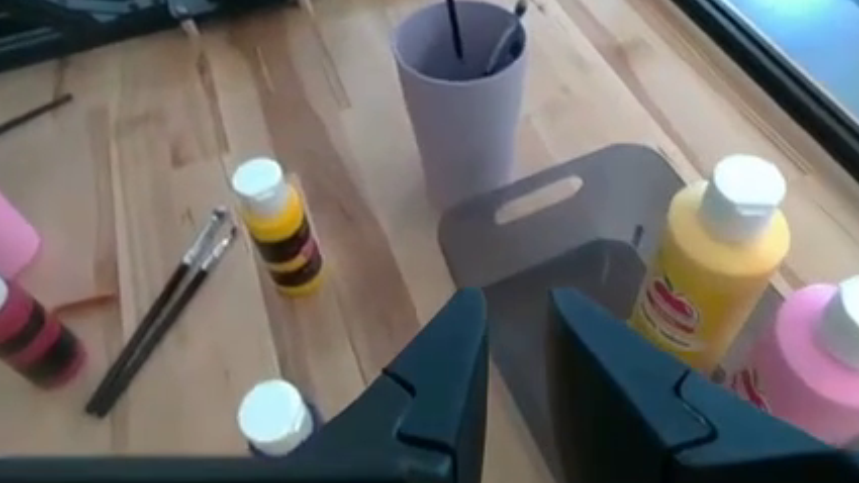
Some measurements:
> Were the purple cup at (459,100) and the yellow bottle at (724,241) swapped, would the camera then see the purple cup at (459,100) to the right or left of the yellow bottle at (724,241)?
right
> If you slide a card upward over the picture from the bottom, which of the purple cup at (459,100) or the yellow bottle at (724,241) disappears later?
the purple cup
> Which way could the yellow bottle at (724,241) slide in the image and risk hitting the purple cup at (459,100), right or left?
left
